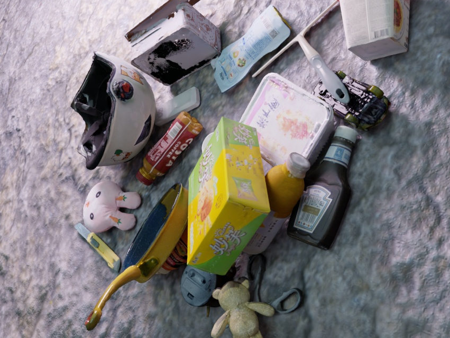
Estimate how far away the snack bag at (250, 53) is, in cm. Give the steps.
Edge pixels: (215, 81), (283, 17)
Physical size ≈ 19.1 cm
Size in pixels = √((283 − 215)² + (81 − 17)²) = 93 px
Focal length ≈ 490 px
Depth = focal length × physical size ÷ size in pixels = 490 × 19.1 ÷ 93 = 100.6 cm
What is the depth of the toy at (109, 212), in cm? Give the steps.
Edge pixels: (83, 205), (140, 205)
Physical size ≈ 12.9 cm
Size in pixels = 140 − 83 = 57 px
Depth = focal length × physical size ÷ size in pixels = 490 × 12.9 ÷ 57 = 110.9 cm
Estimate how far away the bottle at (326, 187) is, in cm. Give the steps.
Edge pixels: (352, 127), (306, 243)
Physical size ≈ 19.8 cm
Size in pixels = √((352 − 306)² + (243 − 127)²) = 125 px
Depth = focal length × physical size ÷ size in pixels = 490 × 19.8 ÷ 125 = 77.6 cm
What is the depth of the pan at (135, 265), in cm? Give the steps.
Edge pixels: (181, 183), (89, 330)
Physical size ≈ 29.6 cm
Size in pixels = √((181 − 89)² + (330 − 183)²) = 173 px
Depth = focal length × physical size ÷ size in pixels = 490 × 29.6 ÷ 173 = 83.8 cm
